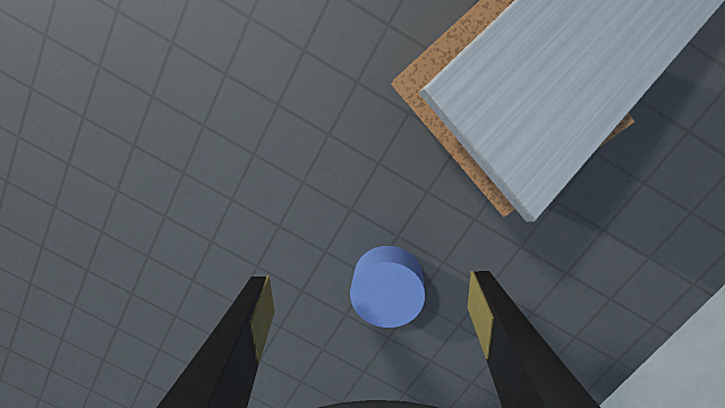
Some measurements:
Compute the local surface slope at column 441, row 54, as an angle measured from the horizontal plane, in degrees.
0 deg

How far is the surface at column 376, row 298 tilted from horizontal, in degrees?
0 deg

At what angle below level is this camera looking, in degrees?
71 deg

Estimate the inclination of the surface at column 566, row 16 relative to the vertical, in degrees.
62 deg

